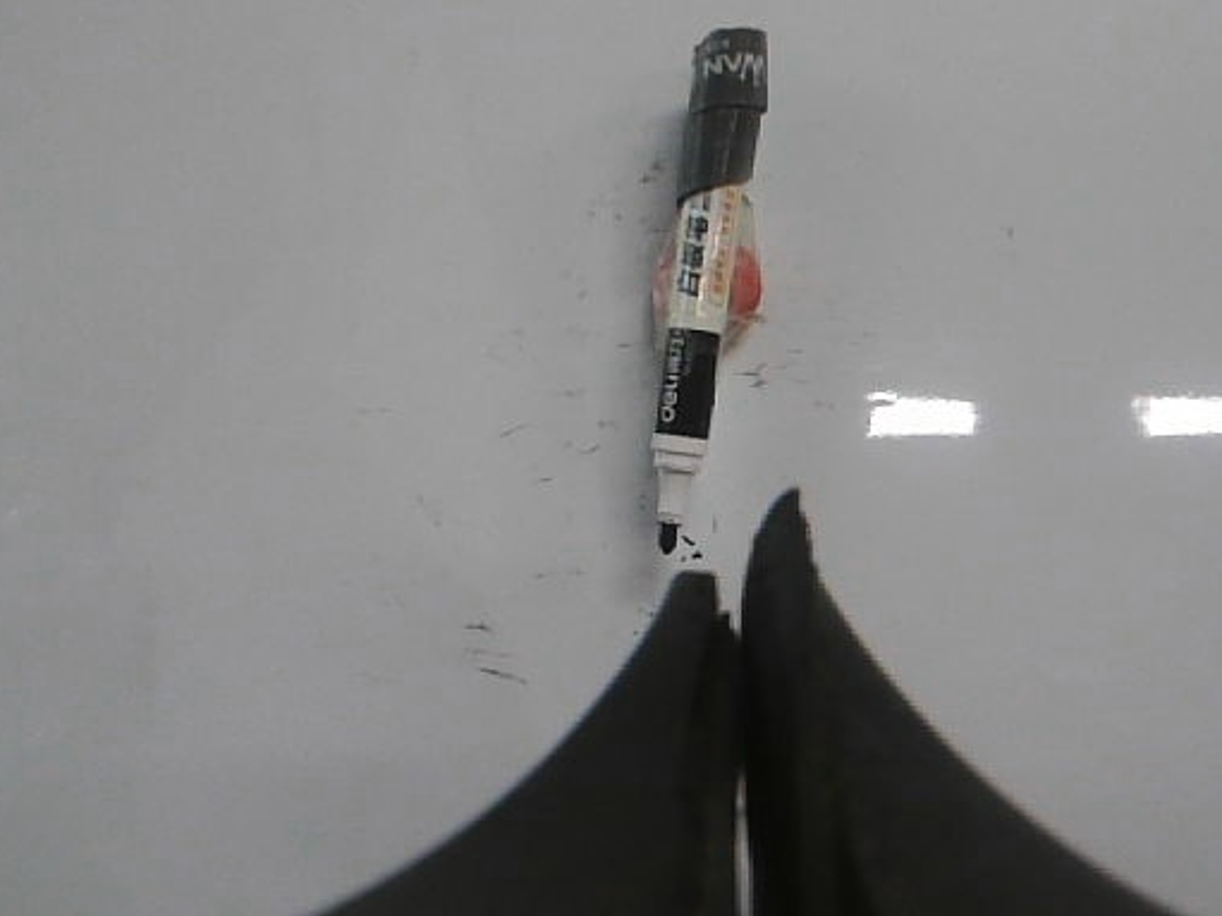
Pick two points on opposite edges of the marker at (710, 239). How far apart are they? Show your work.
True size ≈ 13.9 cm
Endpoints: (676, 543), (735, 29)
Size in the image = √((735 − 676)² + (543 − 29)²) = 517 px
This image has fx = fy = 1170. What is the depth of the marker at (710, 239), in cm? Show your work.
Depth = focal length × true size ÷ size in the image = 1170 × 13.9 ÷ 517 = 31.5 cm
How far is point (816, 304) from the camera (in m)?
0.331
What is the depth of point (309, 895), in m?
0.320
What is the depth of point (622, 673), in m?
0.102
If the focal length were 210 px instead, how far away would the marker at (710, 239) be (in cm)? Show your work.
Depth = focal length × true size ÷ size in the image = 210 × 13.9 ÷ 517 = 5.6 cm
